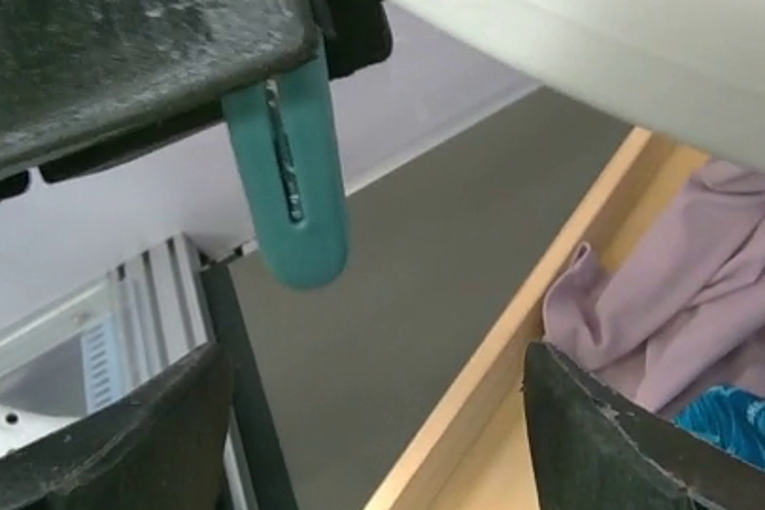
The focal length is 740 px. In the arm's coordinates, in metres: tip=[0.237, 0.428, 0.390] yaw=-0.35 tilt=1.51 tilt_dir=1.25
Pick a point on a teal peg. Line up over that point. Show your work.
Teal peg: pixel (286, 186)
Where the gripper would land: (376, 358)
Offset right in the picture ≈ 0.004 m
Offset up in the picture ≈ 0.001 m
Picture right, in the arm's axes = (cos(yaw), sin(yaw)) = (cos(-0.35), sin(-0.35)) = (0.939, -0.343)
Picture up, in the arm's axes = (-sin(yaw), cos(yaw)) = (0.343, 0.939)
Move = offset right · picture right + offset up · picture up = 0.004 · (0.939, -0.343) + 0.001 · (0.343, 0.939) = (0.004, 0.000) m
Target = tip + move = (0.237, 0.428) + (0.004, 0.000) = (0.241, 0.428) m
Length of the move = √(0.004² + 0.000²) = 0.004 m
Lined up before moving (within 0.02 m)? 0.004 < 0.02, so yes
